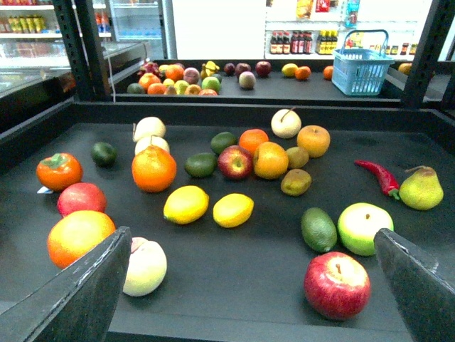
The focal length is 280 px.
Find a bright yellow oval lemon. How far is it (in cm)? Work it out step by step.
Location: (185, 204)
Opposite edges: (170, 221), (202, 189)
Size in the image = sqrt((202 - 170)**2 + (221 - 189)**2) = 45 px
Real size ~ 8.9 cm
Depth = focal length * real size / size in the image = 280 * 8.9 / 45 = 55.4 cm
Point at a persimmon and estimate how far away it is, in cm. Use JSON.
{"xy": [60, 172], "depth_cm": 61.7}
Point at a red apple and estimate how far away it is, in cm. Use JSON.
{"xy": [337, 284], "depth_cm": 34.9}
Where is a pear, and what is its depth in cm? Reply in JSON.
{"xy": [421, 189], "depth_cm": 56.4}
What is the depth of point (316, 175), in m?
0.708
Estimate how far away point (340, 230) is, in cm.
49.0
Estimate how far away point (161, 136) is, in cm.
82.6
